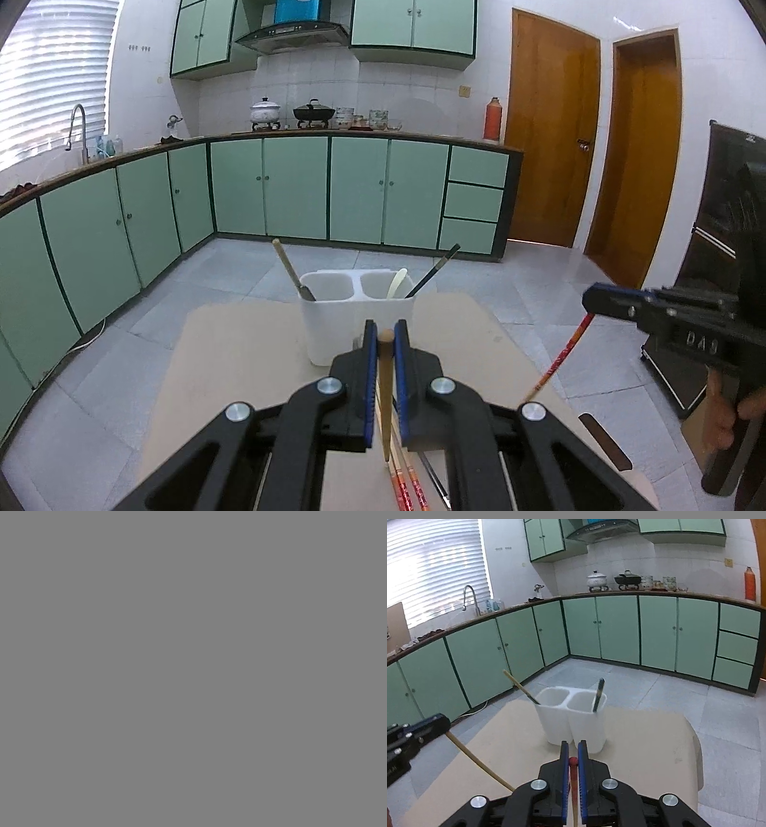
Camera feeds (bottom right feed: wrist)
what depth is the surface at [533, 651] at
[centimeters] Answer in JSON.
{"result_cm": 200.8}

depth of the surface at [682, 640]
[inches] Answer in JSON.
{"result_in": 60.0}

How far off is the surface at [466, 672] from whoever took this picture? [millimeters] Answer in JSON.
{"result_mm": 1477}

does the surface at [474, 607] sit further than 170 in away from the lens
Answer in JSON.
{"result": false}

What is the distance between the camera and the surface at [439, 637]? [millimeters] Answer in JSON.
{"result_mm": 1238}

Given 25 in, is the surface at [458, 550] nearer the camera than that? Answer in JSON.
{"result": false}

